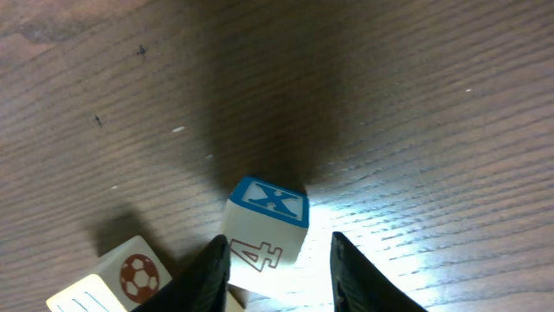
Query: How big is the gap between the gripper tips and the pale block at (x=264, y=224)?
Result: About 12 millimetres.
